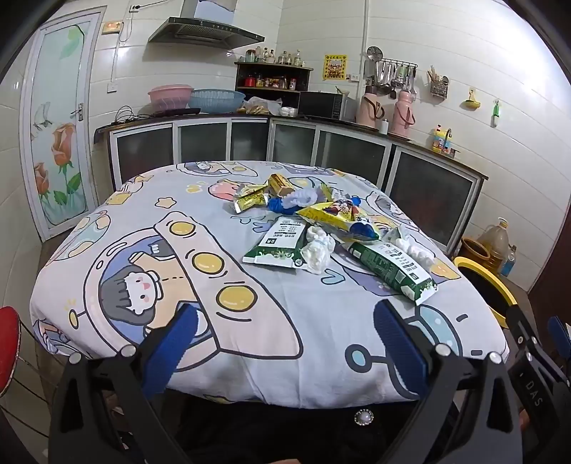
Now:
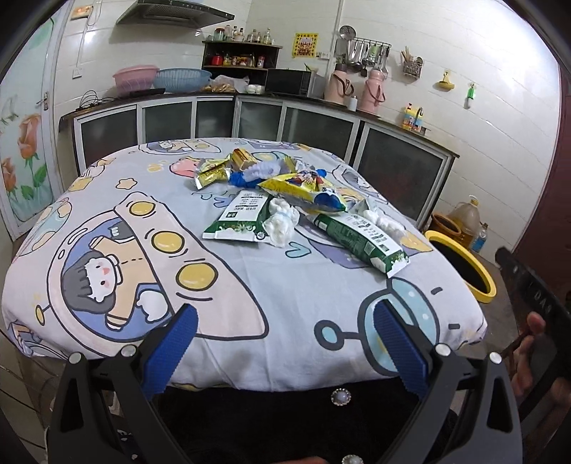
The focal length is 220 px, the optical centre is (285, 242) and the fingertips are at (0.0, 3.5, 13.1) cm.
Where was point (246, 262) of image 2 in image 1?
[284, 288]
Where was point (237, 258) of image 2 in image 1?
[276, 283]
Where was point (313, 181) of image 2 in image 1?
[349, 211]
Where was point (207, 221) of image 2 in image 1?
[247, 245]
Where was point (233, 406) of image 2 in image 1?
[257, 419]
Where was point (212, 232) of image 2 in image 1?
[252, 257]
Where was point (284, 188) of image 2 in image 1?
[321, 217]
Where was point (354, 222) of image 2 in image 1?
[387, 251]
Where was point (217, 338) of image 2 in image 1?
[254, 357]
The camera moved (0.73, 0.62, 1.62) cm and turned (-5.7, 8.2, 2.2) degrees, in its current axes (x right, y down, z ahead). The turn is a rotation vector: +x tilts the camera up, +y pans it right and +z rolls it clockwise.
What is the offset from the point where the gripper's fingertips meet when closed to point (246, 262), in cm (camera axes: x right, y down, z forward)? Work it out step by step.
Same point in image 1: (284, 288)
Lens distortion: small
Without the rotation = (284, 288) rotated by (5.7, -8.2, -2.2) degrees = (254, 266)
Disparity in x = 254 - 246 = 8 px, too small to triangulate
Estimated depth ≈ 25.5 cm
Right of the camera ≈ -4.7 cm
Down from the camera ≈ 2.4 cm
Offset = (right, down, depth) - fingertips = (-4.7, 2.4, 25.5) - (0.0, 3.5, 13.1) = (-4.7, -1.1, 12.4) cm
If I closed now, would that point be between the fingertips? no
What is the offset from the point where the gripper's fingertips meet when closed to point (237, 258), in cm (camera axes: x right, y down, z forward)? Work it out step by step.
Same point in image 1: (276, 283)
Lens distortion: small
Without the rotation = (276, 283) rotated by (5.7, -8.2, -2.2) degrees = (246, 262)
Disparity in x = 246 - 237 = 9 px, too small to triangulate
Estimated depth ≈ 25.8 cm
Right of the camera = (x - centre x) · depth / focal length = (237 - 285) · 25.8 / 220 = -5.6 cm
Down from the camera = (y - centre y) · depth / focal length = (258 - 242) · 25.8 / 220 = 1.9 cm
Offset = (right, down, depth) - fingertips = (-5.6, 1.9, 25.8) - (0.0, 3.5, 13.1) = (-5.6, -1.6, 12.7) cm
If I closed now, would that point be between the fingertips? no
